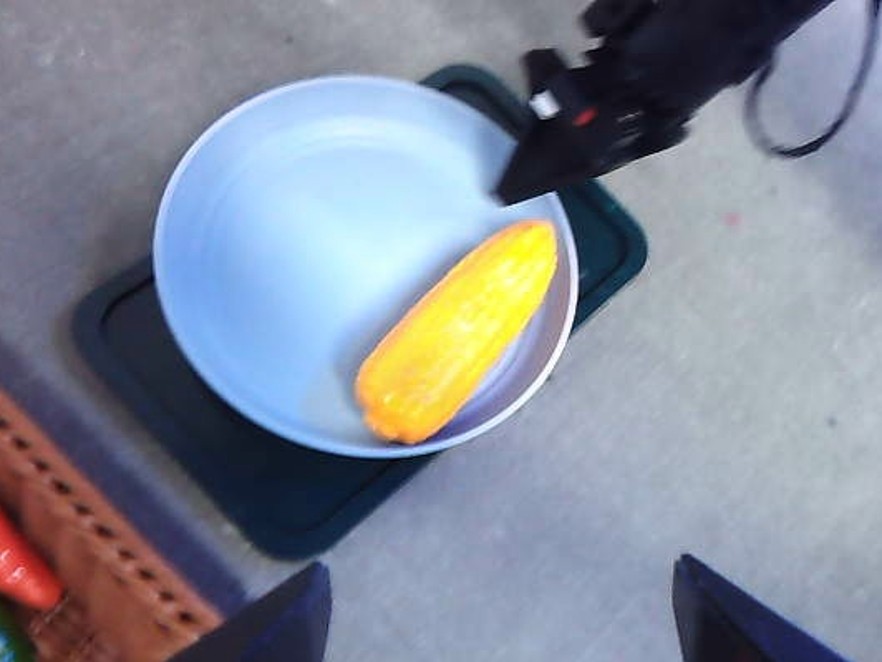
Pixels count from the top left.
<question>If the gripper moved right, as seen from its wrist camera, would that carry it toward the red-orange carrot at x=0, y=559?</question>
<answer>No</answer>
<question>Suppose the left side of the image were blacked out. Would the red-orange carrot at x=0, y=559 be hidden?</question>
<answer>Yes</answer>
